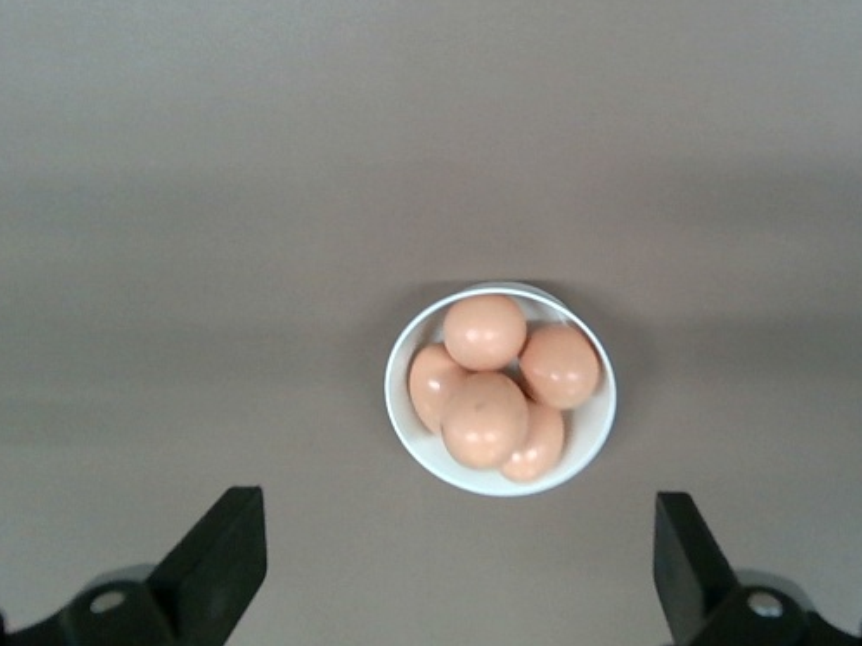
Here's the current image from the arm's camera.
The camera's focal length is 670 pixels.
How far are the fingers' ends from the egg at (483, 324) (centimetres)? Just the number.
16.6

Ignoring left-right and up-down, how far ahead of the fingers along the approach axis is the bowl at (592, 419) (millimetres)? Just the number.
188

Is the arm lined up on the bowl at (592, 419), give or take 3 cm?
No

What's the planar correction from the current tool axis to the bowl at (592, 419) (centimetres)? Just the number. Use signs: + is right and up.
[5.7, -4.6]

